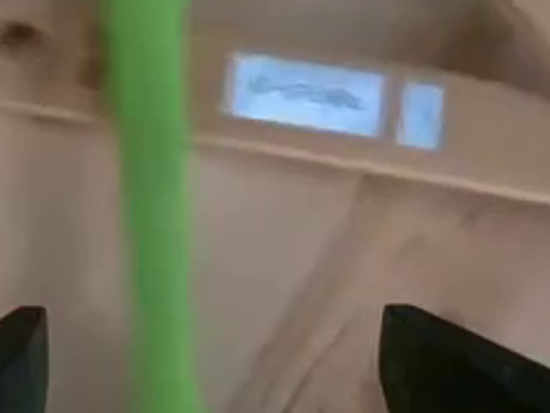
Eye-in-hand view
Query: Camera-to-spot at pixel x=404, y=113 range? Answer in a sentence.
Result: The spot at pixel x=404, y=113 appears at a camera distance of 150 millimetres.
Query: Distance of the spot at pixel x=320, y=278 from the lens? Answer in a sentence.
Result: Seen from the camera, the spot at pixel x=320, y=278 lies at a depth of 159 millimetres.
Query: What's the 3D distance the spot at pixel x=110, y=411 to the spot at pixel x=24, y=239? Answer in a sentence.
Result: From the spot at pixel x=110, y=411 to the spot at pixel x=24, y=239 it is 38 millimetres.
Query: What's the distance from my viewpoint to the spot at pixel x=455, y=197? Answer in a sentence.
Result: In this image, the depth of the spot at pixel x=455, y=197 is roughly 168 millimetres.
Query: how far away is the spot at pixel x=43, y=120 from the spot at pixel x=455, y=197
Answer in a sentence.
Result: In the real scene, the spot at pixel x=455, y=197 and the spot at pixel x=43, y=120 are separated by 88 millimetres, point to point.
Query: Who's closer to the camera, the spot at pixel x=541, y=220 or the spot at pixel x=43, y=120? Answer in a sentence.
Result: Of the spot at pixel x=541, y=220 and the spot at pixel x=43, y=120, the shallower in depth is the spot at pixel x=43, y=120.
